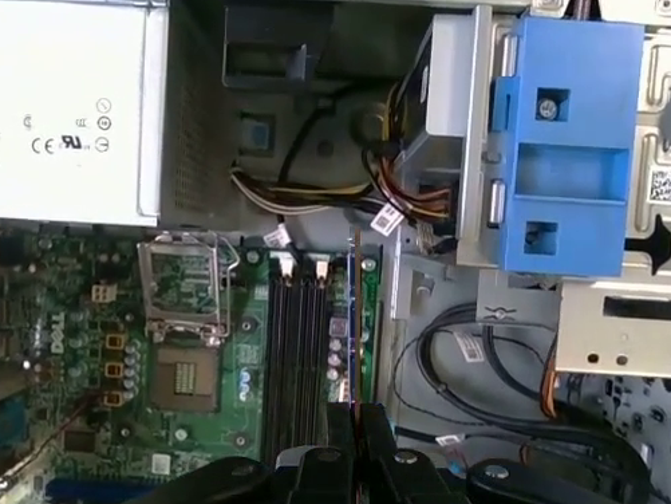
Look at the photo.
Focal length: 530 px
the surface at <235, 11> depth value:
7.2 in
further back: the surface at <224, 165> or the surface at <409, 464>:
the surface at <224, 165>
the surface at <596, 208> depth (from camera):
6.9 in
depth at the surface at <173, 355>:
12.9 in
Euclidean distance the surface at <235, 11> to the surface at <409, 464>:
6.1 in
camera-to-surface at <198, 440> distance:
13.0 in
